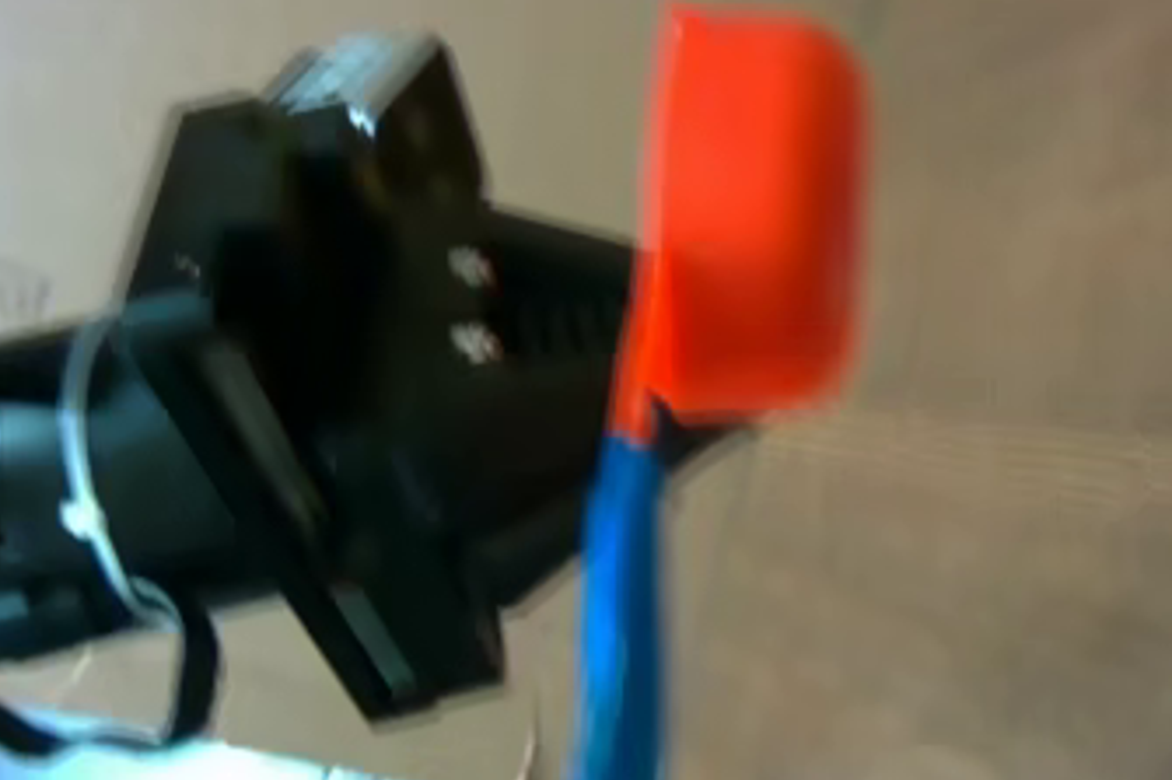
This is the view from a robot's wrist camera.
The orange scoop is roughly 3.2 cm across.
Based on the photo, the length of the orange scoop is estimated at 5.8 cm.
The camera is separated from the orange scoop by 15.8 cm.
